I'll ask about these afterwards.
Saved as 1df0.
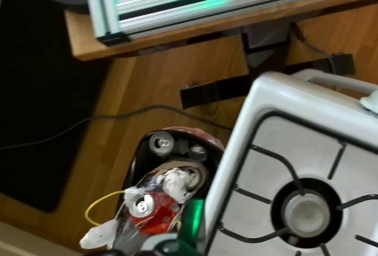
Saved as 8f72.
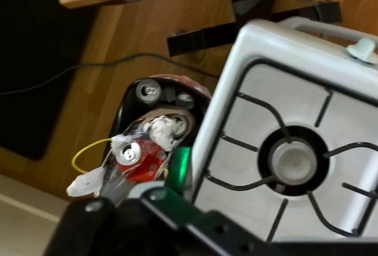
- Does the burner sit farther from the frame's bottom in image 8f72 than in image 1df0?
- yes
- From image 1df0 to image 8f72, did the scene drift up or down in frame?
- up
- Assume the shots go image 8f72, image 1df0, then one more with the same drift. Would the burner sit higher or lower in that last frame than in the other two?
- lower
